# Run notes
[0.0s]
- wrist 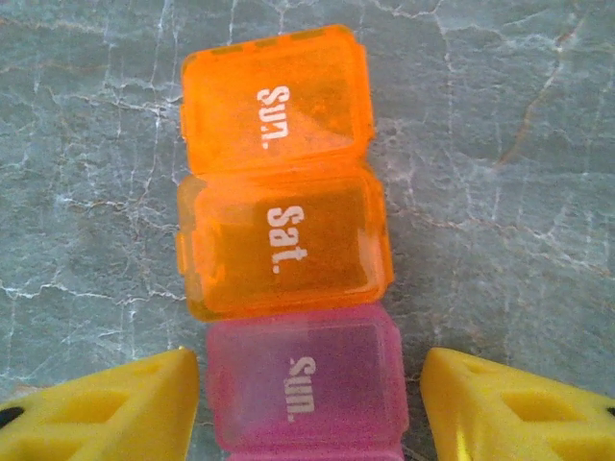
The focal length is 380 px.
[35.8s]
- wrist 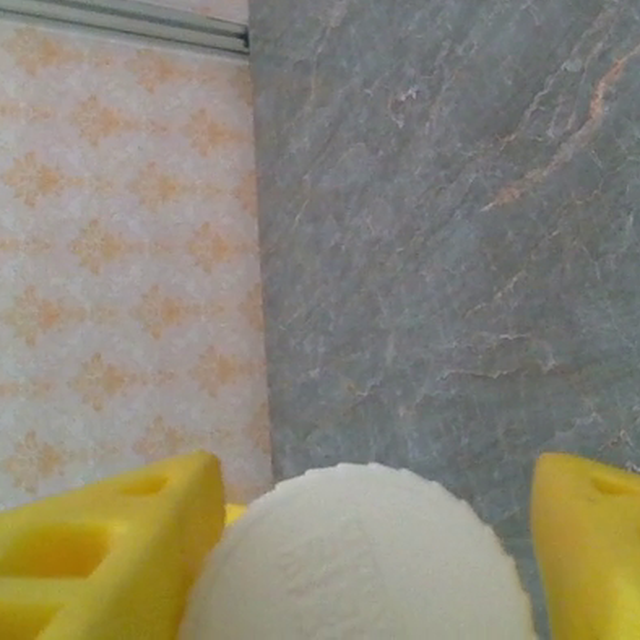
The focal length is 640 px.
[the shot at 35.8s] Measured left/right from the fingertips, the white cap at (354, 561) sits 0.3 centimeters left.
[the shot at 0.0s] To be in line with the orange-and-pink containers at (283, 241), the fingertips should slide 0.6 centimeters left.
